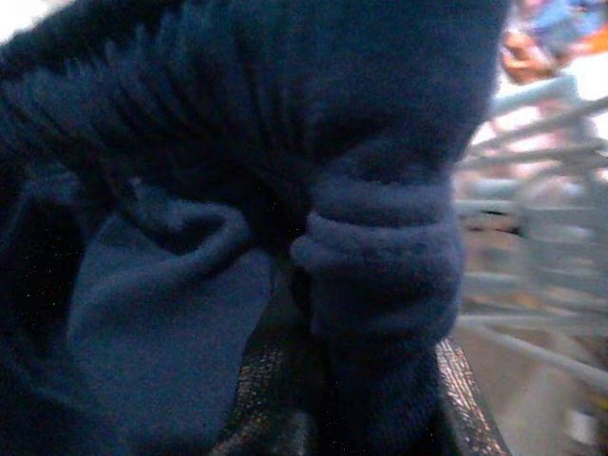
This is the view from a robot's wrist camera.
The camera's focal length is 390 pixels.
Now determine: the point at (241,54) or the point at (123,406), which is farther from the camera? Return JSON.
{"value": "point at (123,406)"}
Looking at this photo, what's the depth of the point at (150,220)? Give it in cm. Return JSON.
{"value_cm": 10.4}
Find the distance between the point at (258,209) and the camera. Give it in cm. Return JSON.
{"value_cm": 9.6}
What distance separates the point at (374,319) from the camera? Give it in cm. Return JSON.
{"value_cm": 5.6}
